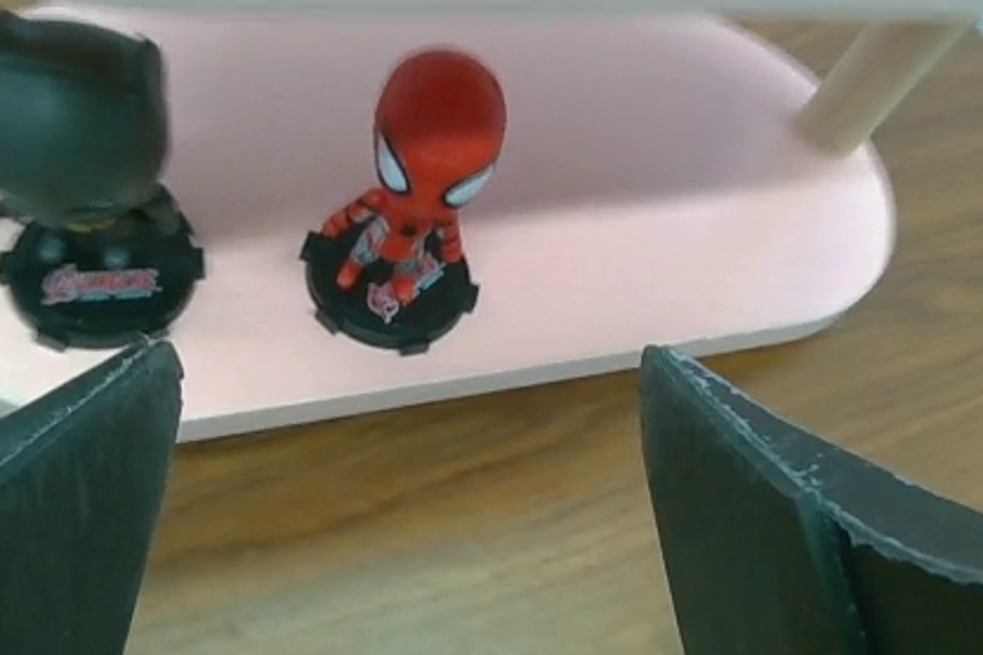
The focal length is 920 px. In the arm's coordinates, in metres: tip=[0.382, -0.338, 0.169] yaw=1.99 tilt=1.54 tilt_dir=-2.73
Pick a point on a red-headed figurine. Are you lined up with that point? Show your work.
Red-headed figurine: pixel (387, 269)
Spot straight below the gripper: (293, 639)
Error right in the image ≈ 0.014 m
Error up in the image ≈ 0.100 m
Image right, in the arm's axes = (cos(yaw), sin(yaw)) = (cos(1.99), sin(1.99)) = (-0.407, 0.913)
Image up, in the arm's axes = (-sin(yaw), cos(yaw)) = (-0.913, -0.407)
Move = error right * image right + error up * image up = 0.014 * (-0.407, 0.913) + 0.100 * (-0.913, -0.407) = (-0.097, -0.028) m
Target = tip + move = (0.382, -0.338) + (-0.097, -0.028) = (0.285, -0.366) m
Distance to move = sqrt((-0.097)^2 + (-0.028)^2) = 0.101 m
Lined up (within 0.02 m)? 0.101 >= 0.02, so no
